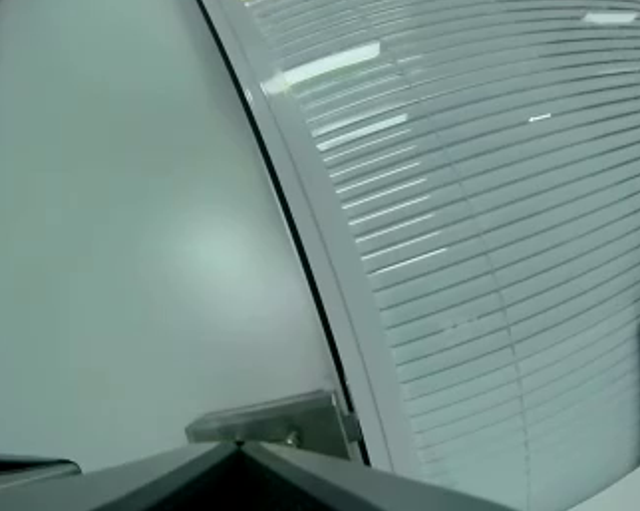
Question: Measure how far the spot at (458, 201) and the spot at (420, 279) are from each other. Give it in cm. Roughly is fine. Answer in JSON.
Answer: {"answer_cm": 10}

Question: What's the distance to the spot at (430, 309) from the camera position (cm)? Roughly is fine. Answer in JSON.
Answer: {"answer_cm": 34}

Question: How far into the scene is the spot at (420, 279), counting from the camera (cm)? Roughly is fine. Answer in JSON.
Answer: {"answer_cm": 34}

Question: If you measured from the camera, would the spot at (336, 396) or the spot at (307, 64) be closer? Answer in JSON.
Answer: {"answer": "spot at (336, 396)"}

